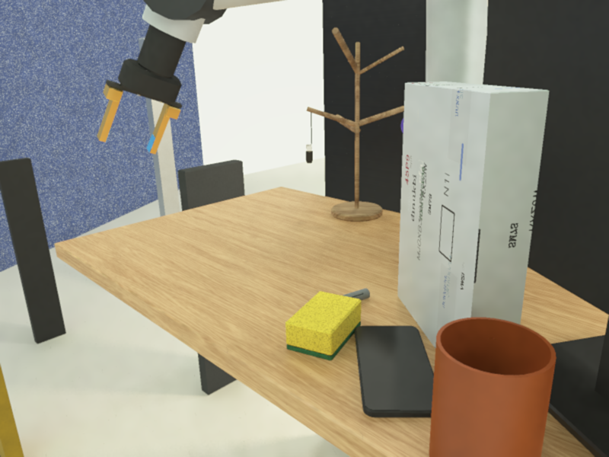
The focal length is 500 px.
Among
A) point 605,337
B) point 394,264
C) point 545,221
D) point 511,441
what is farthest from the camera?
point 394,264

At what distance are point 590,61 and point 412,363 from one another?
34.2 cm

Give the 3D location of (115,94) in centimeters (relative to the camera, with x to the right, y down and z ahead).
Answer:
(-27.6, -19.6, 72.9)

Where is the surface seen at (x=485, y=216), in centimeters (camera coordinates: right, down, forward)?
(15.8, -1.0, 43.6)

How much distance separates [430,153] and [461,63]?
20.9 cm

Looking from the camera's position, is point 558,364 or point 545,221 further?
point 545,221

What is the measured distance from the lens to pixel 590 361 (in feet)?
1.690

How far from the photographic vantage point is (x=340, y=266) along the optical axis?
2.605 ft

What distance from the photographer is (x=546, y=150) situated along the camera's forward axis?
542mm

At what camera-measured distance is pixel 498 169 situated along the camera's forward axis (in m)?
0.424

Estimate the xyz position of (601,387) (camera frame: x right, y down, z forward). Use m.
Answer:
(0.275, 0.147, 0.462)

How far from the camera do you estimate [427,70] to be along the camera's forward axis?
711 millimetres

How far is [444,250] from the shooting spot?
1.699ft

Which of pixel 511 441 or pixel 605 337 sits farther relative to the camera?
pixel 605 337

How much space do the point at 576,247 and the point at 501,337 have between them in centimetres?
17.1

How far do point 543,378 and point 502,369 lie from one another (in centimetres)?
7.7

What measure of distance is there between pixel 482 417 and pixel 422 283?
24.9 cm

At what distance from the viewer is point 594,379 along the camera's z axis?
1.594ft

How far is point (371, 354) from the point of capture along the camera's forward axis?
0.541 metres

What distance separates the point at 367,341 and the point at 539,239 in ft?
0.746

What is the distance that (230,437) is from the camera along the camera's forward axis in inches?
68.48

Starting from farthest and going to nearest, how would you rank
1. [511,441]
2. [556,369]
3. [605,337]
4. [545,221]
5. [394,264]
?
[394,264] → [545,221] → [556,369] → [605,337] → [511,441]
